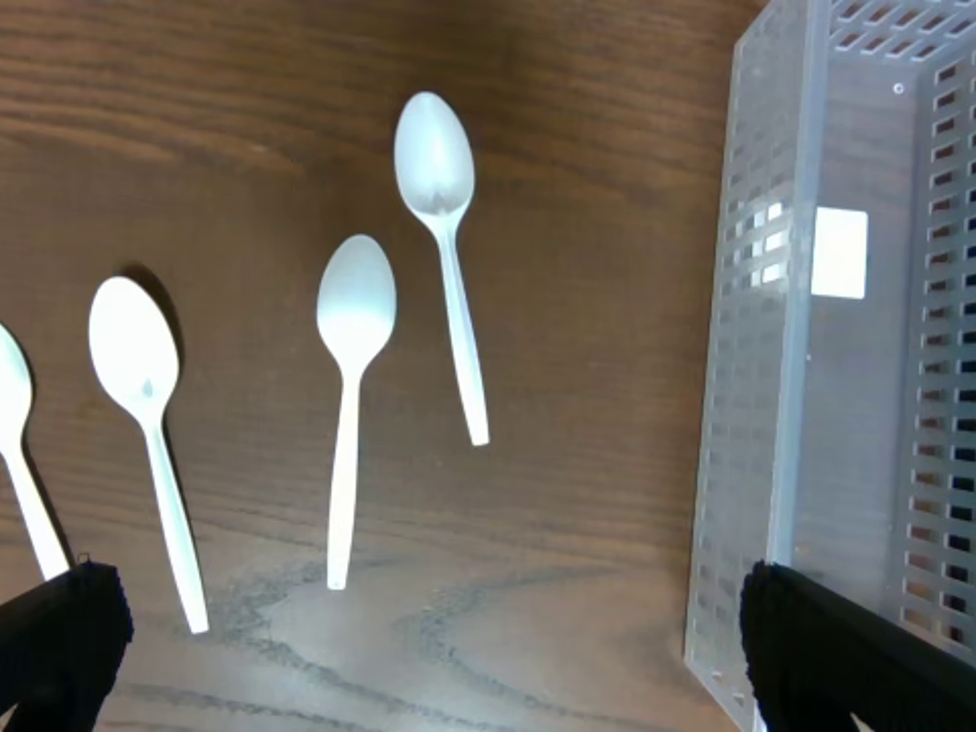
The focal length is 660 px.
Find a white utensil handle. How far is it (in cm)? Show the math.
Location: (184, 560)
Opposite edges: (154, 428), (199, 630)
Apparent span = √((199 - 154)² + (630 - 428)²) = 207 px
True span ≈ 9.8 cm
Distance from the camera = focal length · true span / apparent span = 660 · 9.8 / 207 = 31.2 cm
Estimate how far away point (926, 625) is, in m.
0.312
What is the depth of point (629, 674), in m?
0.321
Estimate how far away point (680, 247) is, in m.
0.332
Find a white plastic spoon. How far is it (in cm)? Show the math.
Location: (133, 348)
Opposite edges: (115, 277), (203, 630)
Apparent span = √((203 - 115)² + (630 - 277)²) = 364 px
True span ≈ 17.0 cm
Distance from the camera = focal length · true span / apparent span = 660 · 17.0 / 364 = 30.8 cm
